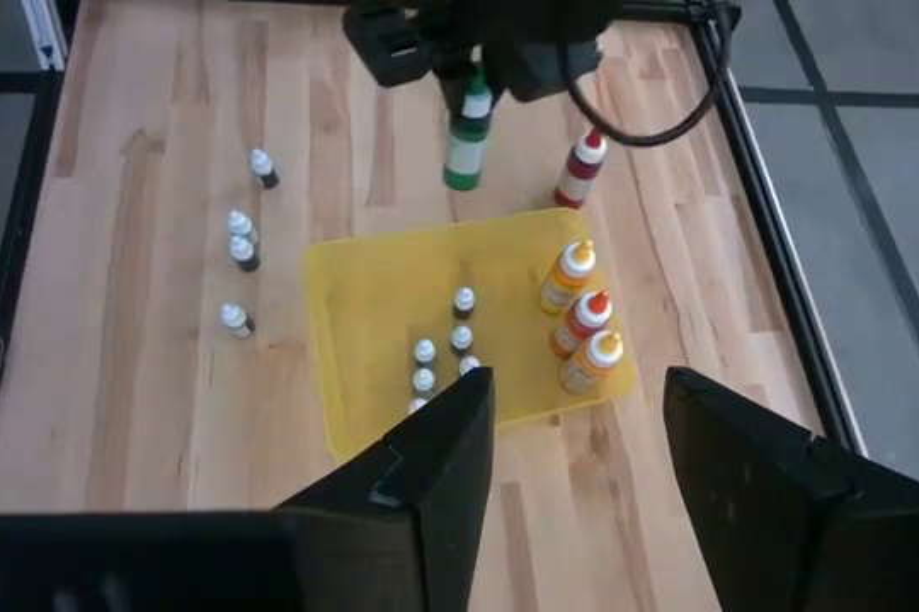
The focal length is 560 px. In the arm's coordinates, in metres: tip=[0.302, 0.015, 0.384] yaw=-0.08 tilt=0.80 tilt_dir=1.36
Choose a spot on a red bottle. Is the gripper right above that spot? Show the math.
Red bottle: at (587, 152)
Where the gripper would land: (485, 519)
Error right in the picture ~ 0.078 m
Error up in the picture ~ 0.321 m
Picture right, in the arm's axes = (cos(yaw), sin(yaw)) = (cos(-0.08), sin(-0.08)) = (0.997, -0.080)
Picture up, in the arm's axes = (-sin(yaw), cos(yaw)) = (0.080, 0.997)
Move = error right * picture right + error up * picture up = 0.078 * (0.997, -0.080) + 0.321 * (0.080, 0.997) = (0.103, 0.314) m
New position = tip + move = (0.302, 0.015) + (0.103, 0.314) = (0.405, 0.329) m
Distance to move = sqrt(0.103**2 + 0.314**2) = 0.330 m
Lined up (within 0.02 m)? 0.330 >= 0.02, so no
